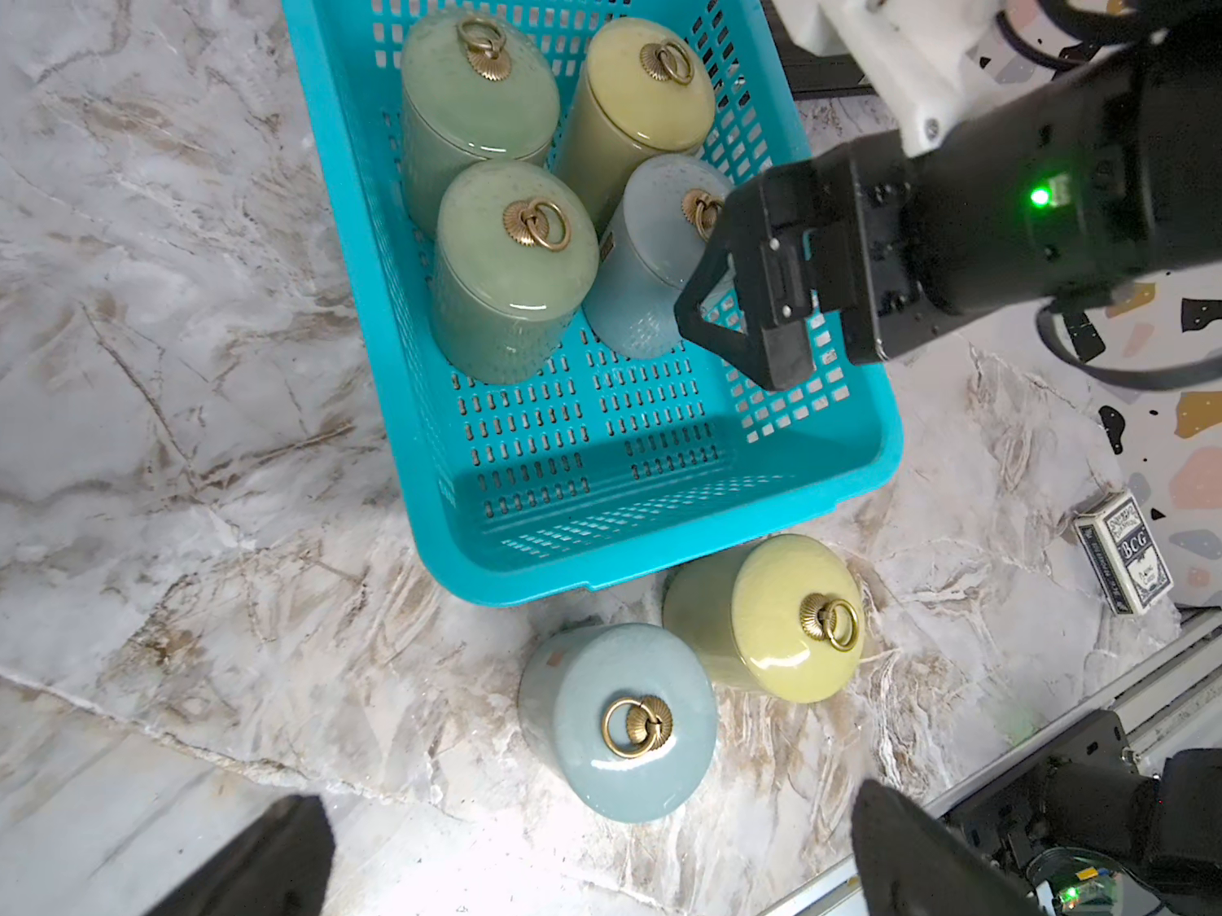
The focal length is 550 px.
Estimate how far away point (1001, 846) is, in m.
0.396
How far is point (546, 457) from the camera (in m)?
0.339
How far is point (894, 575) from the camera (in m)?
0.418
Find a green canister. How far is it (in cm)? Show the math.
Pixel: (516, 235)
Endpoints: (435, 266), (592, 281)
Size in the image = √((592 − 435)² + (281 − 266)²) = 158 px
Real size ≈ 7.5 cm
Depth = focal length × real size ÷ size in the image = 550 × 7.5 ÷ 158 = 26.1 cm
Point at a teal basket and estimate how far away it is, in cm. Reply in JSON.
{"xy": [597, 473], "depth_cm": 34.8}
